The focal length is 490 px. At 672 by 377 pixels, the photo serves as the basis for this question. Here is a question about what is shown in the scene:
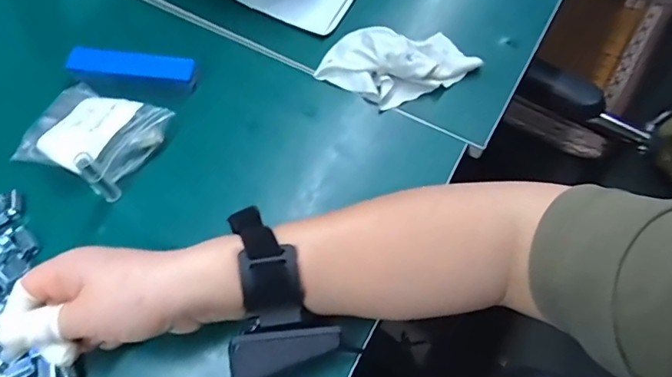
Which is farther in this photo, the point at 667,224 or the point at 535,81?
the point at 535,81

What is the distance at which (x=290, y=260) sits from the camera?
0.297m

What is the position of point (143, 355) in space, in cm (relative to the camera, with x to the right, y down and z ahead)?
(-13.2, 11.4, 33.1)

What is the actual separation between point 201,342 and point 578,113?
49.1 centimetres

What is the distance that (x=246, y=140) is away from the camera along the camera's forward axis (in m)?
0.411

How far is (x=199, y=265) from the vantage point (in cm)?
28.5

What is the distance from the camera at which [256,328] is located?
30.1 centimetres

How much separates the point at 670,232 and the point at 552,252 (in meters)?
0.059

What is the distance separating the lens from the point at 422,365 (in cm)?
54.2

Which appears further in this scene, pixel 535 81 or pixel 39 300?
pixel 535 81

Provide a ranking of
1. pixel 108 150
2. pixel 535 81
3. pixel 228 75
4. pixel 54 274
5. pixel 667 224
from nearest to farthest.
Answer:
pixel 667 224 → pixel 54 274 → pixel 108 150 → pixel 228 75 → pixel 535 81

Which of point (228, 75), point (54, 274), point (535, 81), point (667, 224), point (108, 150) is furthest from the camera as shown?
point (535, 81)

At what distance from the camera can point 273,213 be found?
0.396 meters

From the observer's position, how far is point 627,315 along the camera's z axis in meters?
0.255

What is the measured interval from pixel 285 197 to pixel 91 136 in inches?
6.34

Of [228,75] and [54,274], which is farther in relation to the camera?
[228,75]

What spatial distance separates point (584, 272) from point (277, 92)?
10.89 inches

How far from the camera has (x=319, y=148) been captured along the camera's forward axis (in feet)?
1.343

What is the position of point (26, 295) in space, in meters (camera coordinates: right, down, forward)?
(-0.189, 0.065, 0.294)

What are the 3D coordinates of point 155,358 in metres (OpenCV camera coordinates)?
(-0.123, 0.115, 0.330)

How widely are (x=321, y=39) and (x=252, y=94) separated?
0.094 meters

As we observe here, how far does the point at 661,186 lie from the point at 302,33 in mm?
1072

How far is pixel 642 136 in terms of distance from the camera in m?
0.575
